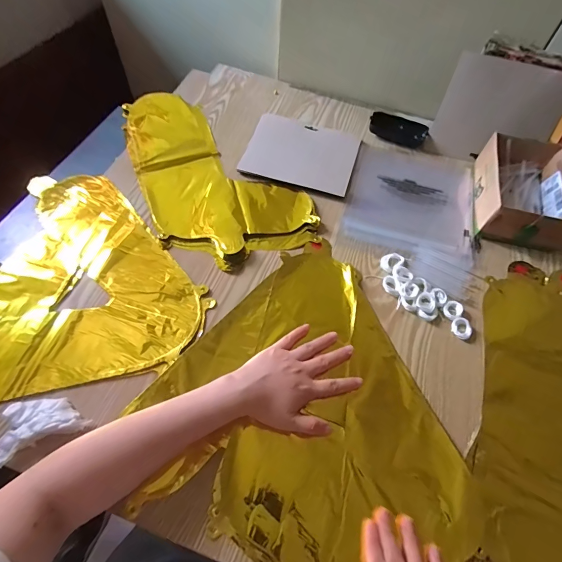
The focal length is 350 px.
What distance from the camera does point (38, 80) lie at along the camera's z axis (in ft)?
2.957

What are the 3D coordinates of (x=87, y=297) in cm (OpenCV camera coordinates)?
(-26.7, 2.2, 48.6)

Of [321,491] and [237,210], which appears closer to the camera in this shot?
[321,491]

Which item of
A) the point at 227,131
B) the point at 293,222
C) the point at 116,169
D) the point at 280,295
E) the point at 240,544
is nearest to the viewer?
the point at 240,544

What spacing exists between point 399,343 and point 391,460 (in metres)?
0.145

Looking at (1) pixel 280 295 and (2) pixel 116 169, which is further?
(2) pixel 116 169

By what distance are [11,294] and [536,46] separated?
0.904 metres

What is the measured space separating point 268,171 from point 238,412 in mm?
416

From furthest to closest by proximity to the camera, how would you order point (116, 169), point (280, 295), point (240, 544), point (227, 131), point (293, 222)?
point (227, 131) > point (116, 169) > point (293, 222) > point (280, 295) > point (240, 544)

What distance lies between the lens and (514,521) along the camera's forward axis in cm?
37.3

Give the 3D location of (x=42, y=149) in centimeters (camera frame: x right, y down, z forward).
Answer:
(-69.3, -38.2, 101.9)

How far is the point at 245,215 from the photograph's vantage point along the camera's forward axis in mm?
566

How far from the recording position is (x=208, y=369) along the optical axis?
1.441 ft

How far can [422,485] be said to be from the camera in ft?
1.261

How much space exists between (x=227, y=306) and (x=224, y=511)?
23.9cm

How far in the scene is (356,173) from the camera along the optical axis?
0.636 m

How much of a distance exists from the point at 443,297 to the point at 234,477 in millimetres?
365

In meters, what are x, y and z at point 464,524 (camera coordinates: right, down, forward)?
(0.189, 0.250, 0.365)

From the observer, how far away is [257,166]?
2.056ft

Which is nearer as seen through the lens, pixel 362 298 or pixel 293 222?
pixel 362 298

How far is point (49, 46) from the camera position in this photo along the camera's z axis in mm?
899

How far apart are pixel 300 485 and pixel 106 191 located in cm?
52.2

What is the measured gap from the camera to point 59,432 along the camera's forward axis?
0.387 meters
